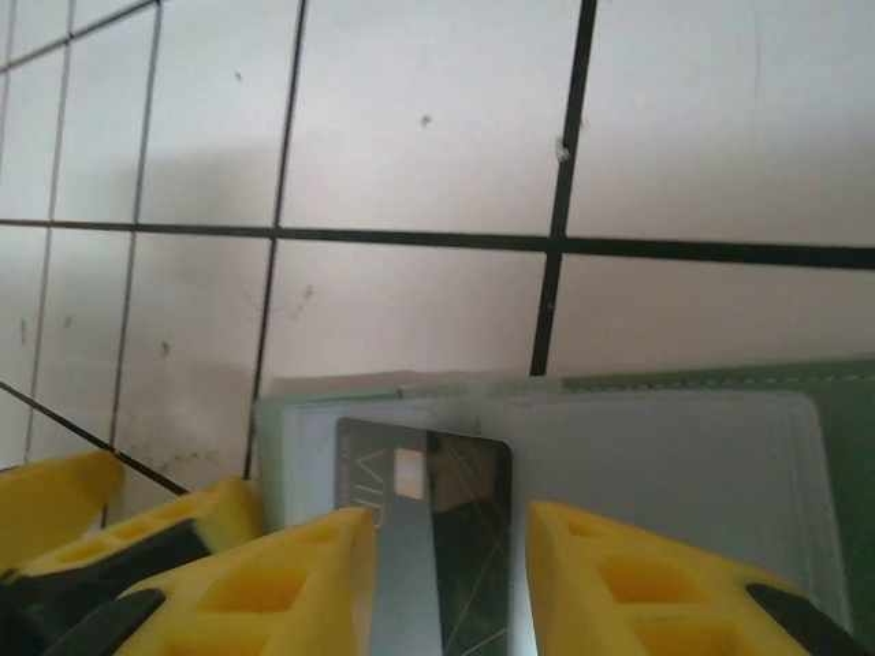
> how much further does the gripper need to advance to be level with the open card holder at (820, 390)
Roughly 0.3 inches
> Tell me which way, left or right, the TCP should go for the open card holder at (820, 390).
Right
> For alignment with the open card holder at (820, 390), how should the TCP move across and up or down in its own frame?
2.5 inches right / 0.9 inches up
